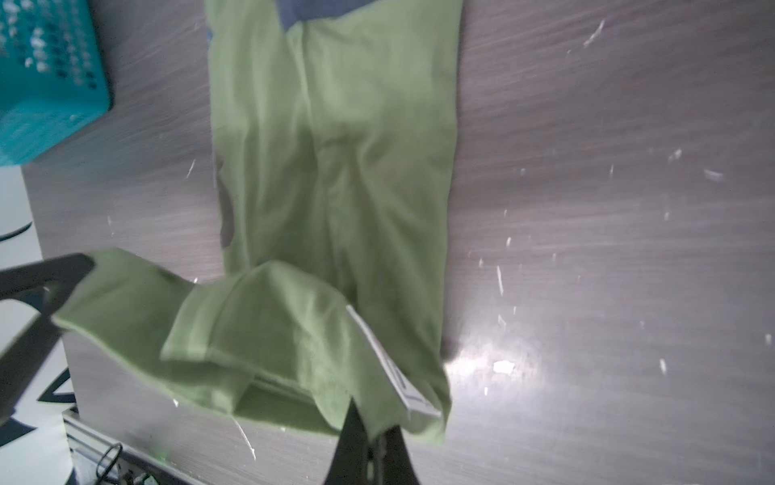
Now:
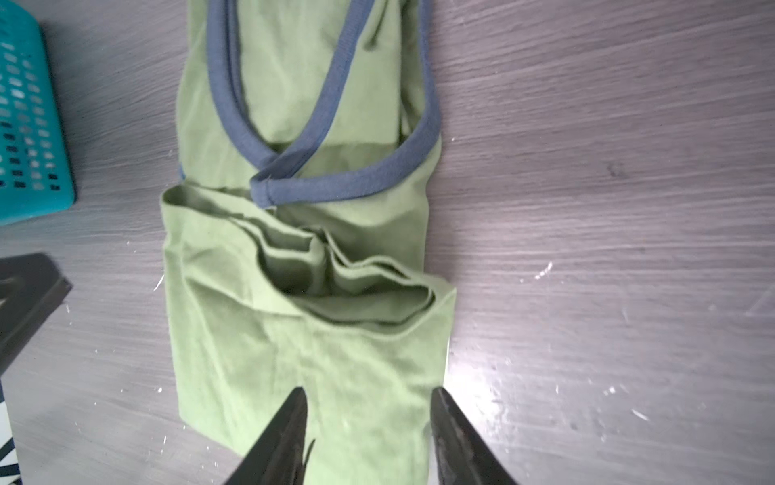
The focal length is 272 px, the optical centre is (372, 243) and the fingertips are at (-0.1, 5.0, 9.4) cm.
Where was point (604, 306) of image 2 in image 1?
[666, 54]
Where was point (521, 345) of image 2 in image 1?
[569, 128]
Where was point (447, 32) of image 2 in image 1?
out of view
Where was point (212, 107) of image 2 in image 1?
out of view
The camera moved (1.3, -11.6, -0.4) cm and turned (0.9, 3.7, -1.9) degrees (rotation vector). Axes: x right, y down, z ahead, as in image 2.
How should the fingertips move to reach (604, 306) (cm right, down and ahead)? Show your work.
Match in image 1: (666, 54)
Lens distortion: small
With the camera's turn undone = (666, 54) rotated by (-0.9, -3.7, 1.9) degrees = (633, 81)
Shift in y = 81 - 306 = -225 px
Pixels from centre = 81 - 243 = -162 px
Depth = (focal length * move down - pixels from centre * move ahead) / shift = (272 * (-11.6) - (-162) * (-0.4)) / (-225) = (-3155.2 - 64.8) / (-225) = -3220 / (-225) = 14.3 cm
Right of the camera ~ 12.3 cm
Down from the camera ~ 3.1 cm
From the fingertips = (right, down, depth) - fingertips = (12.3, 3.1, 14.3) - (-0.1, 5.0, 9.4) = (12.4, -1.9, 4.9) cm
Between the fingers? no
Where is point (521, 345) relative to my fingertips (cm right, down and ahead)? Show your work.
Match in image 1: (569, 128)
Lens distortion: small
With the camera's turn undone = (569, 128) rotated by (-0.9, -3.7, 1.9) degrees = (546, 144)
Shift in y = 144 - 345 = -201 px
Pixels from centre = 144 - 243 = -99 px
Depth = (focal length * move down - pixels from centre * move ahead) / shift = (272 * (-11.6) - (-99) * (-0.4)) / (-201) = (-3155.2 - 39.6) / (-201) = -3194.8 / (-201) = 15.9 cm
Right of the camera ~ 8.8 cm
Down from the camera ~ 5.6 cm
From the fingertips = (right, down, depth) - fingertips = (8.8, 5.6, 15.9) - (-0.1, 5.0, 9.4) = (8.9, 0.6, 6.5) cm
Between the fingers? no
